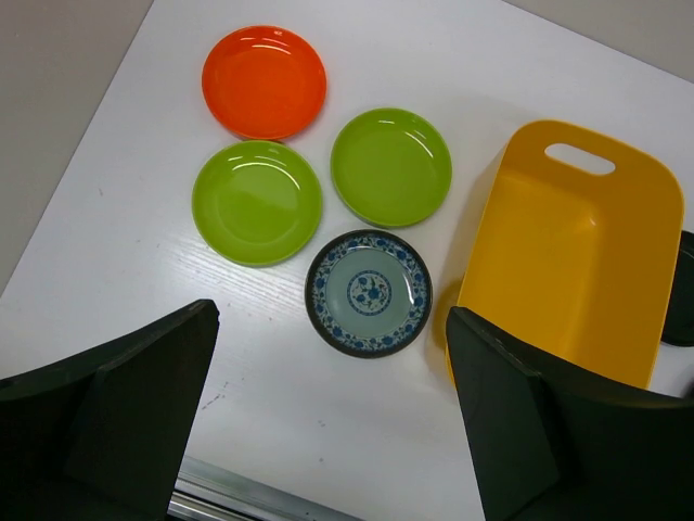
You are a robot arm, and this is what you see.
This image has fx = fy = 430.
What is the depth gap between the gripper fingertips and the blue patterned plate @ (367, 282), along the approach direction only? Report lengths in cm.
22.7 cm
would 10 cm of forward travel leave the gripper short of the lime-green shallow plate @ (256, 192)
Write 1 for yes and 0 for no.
1
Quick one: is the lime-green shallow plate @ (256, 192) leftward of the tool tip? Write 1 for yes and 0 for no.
1
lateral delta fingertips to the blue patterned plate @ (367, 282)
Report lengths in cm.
Right by 2.8 cm
